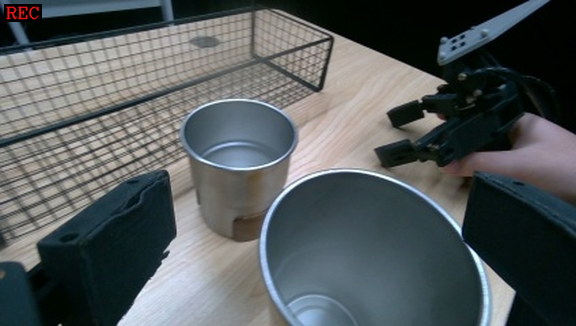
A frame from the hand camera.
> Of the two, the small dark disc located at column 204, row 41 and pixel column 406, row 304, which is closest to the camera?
pixel column 406, row 304
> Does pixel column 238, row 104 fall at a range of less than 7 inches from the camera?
no
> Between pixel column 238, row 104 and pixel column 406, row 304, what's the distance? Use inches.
6.8
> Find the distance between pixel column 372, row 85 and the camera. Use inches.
17.9
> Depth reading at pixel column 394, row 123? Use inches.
14.8
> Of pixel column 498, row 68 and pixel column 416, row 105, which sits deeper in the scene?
pixel column 416, row 105
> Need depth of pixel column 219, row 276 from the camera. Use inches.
8.3
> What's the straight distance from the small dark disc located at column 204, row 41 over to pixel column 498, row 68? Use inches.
16.7
